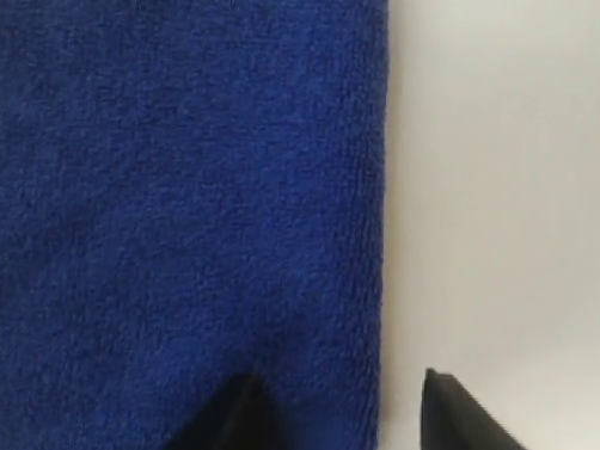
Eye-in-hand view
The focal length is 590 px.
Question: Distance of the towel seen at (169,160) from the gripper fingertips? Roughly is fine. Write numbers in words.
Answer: Seven centimetres.

